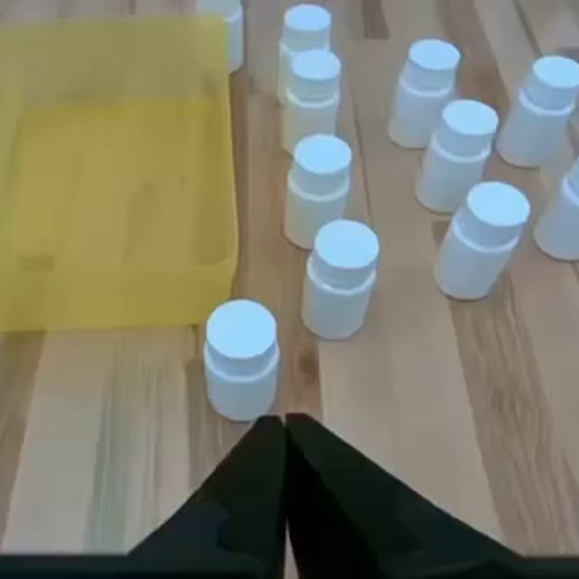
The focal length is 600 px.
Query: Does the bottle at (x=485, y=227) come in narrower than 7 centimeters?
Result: Yes.
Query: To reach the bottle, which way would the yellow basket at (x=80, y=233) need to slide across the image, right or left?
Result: Right.
